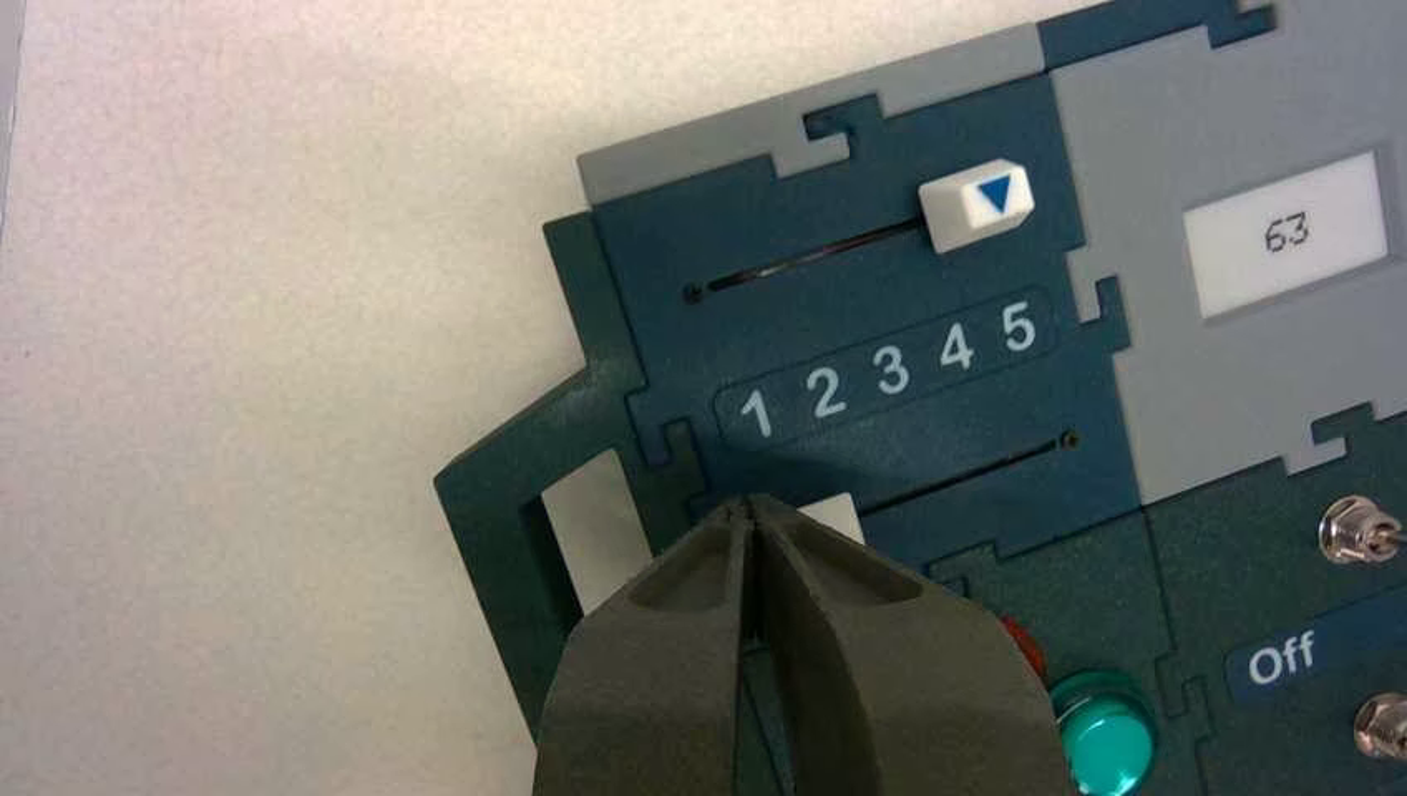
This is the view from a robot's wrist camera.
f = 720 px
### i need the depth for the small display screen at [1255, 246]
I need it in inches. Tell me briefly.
Maybe 6.3 inches.

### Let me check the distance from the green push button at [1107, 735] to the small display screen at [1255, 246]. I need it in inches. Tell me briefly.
Roughly 4.6 inches.

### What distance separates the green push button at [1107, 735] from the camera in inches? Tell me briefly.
Approximately 6.3 inches.

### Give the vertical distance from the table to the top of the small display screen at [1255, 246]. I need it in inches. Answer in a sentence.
It reaches 3.4 inches.

